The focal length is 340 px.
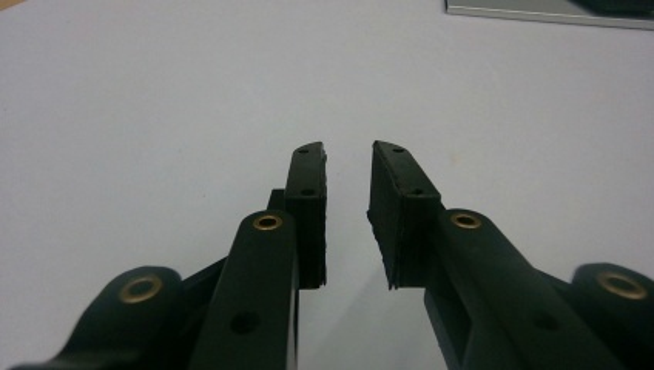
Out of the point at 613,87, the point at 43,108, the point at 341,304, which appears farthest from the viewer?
the point at 613,87

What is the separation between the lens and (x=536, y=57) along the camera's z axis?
0.237 meters

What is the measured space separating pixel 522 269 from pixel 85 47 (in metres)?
0.294

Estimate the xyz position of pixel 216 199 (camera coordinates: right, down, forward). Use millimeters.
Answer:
(-56, 7, 169)

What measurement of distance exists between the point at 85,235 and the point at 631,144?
0.981ft

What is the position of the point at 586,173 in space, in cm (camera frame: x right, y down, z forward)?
(14.3, -0.6, 18.3)

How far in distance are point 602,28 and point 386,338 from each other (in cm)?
29.1

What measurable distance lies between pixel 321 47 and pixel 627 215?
20.6cm

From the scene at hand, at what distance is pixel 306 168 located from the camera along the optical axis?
0.093m

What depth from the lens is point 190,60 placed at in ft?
0.750

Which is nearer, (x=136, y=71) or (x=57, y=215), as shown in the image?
(x=57, y=215)

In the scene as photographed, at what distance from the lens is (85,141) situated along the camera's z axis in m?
0.188

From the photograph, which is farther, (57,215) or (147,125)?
(147,125)

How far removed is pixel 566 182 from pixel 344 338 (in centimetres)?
14.5

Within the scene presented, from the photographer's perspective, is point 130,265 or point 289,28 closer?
point 130,265

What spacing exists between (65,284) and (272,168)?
0.105m

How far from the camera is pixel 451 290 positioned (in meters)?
0.071

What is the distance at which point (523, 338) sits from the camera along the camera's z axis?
49 mm

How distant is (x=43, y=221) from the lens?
0.160 meters

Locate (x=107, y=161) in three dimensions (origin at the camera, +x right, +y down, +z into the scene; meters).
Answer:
(-0.120, -0.013, 0.181)

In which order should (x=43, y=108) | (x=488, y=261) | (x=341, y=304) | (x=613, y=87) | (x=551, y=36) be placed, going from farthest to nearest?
(x=551, y=36), (x=613, y=87), (x=43, y=108), (x=341, y=304), (x=488, y=261)

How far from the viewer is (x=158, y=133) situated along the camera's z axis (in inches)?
7.58

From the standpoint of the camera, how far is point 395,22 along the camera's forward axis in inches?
10.17
